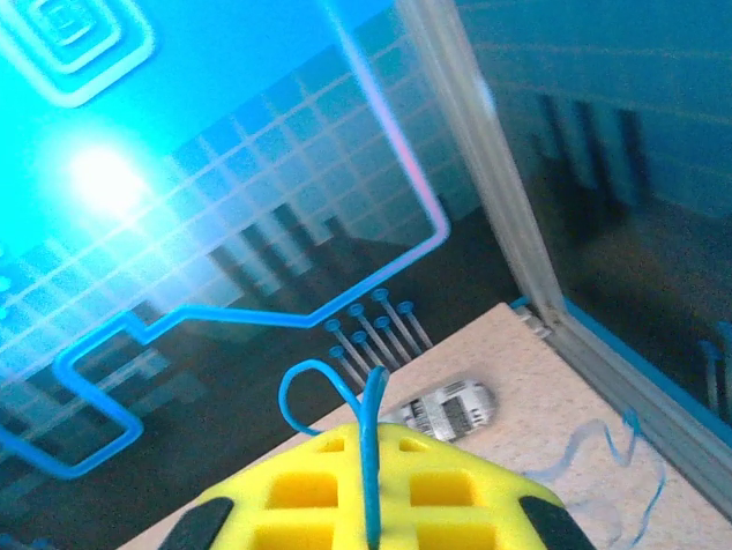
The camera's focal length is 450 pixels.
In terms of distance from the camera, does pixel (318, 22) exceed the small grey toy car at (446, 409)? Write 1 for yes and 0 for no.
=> 0
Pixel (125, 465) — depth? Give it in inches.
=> 23.6 in
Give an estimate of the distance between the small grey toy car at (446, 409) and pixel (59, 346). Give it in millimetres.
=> 445 mm
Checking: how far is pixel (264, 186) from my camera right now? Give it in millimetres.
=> 485 mm
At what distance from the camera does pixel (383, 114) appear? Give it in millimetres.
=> 480 mm
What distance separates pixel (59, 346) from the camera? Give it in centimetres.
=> 50.9 cm
